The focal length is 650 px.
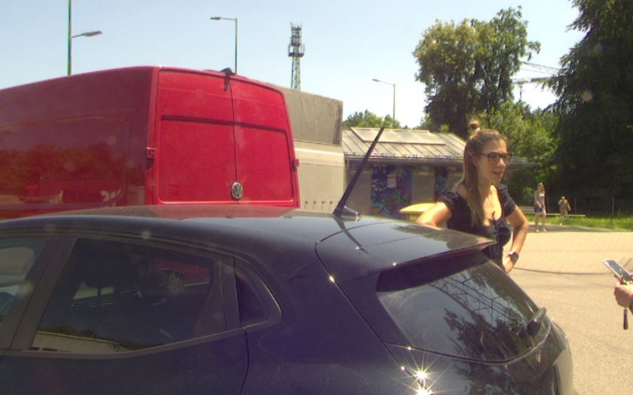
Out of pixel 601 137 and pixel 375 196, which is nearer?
pixel 375 196

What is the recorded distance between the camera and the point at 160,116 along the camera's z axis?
16.6ft

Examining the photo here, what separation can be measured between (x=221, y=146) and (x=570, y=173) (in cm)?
5559

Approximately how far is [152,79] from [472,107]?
200 feet

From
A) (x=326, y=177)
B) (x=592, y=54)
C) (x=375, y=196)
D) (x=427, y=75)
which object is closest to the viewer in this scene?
(x=326, y=177)

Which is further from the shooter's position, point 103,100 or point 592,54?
point 592,54

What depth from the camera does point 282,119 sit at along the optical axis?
6087mm

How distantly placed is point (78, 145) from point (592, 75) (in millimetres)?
48862

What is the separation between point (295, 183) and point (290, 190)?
10 cm

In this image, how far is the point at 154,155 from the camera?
493 centimetres

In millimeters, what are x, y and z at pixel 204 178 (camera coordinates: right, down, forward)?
(-910, -147, 5298)

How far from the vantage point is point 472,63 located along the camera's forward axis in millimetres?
64676

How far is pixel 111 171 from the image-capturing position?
517 cm

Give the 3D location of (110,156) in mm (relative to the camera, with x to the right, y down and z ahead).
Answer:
(-1625, -308, 5189)

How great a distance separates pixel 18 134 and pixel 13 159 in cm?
22

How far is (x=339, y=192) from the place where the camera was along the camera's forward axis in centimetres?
945

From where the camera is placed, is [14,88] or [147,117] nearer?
[147,117]

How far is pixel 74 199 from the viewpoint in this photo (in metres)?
5.44

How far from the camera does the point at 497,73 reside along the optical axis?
202 ft

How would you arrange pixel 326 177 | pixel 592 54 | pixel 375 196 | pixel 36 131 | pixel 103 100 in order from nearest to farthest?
pixel 103 100 → pixel 36 131 → pixel 326 177 → pixel 375 196 → pixel 592 54

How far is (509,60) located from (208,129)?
203 feet

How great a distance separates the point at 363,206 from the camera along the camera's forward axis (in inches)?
1147

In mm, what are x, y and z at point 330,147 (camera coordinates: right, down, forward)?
(207, -700, 9341)
